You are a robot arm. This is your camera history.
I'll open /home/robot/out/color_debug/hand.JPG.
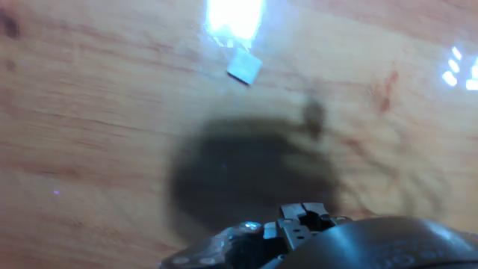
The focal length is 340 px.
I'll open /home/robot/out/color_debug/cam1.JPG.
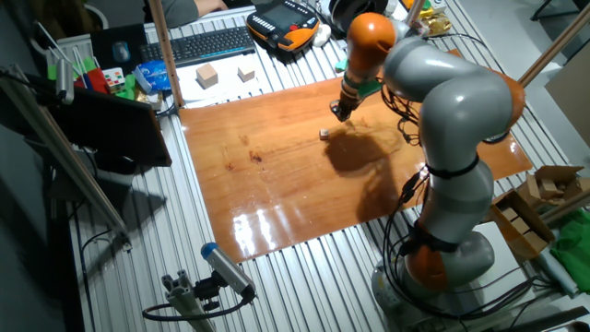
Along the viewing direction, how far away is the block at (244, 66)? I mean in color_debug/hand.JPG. ~39.2 cm
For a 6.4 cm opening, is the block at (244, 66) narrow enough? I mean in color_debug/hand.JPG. yes
